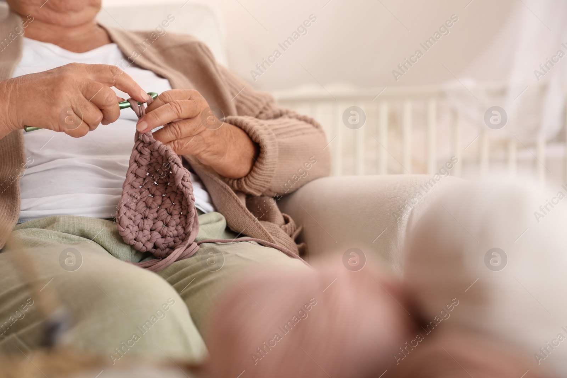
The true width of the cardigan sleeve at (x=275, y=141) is 16.5 cm.
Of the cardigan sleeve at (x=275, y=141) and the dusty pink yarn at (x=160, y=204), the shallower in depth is the dusty pink yarn.
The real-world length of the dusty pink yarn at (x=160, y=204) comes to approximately 20.3 cm.
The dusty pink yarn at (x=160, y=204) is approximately 9.7 cm in width.
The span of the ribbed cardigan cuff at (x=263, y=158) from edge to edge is 11.2 cm.
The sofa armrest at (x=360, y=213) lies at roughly 73.0 cm from the camera.
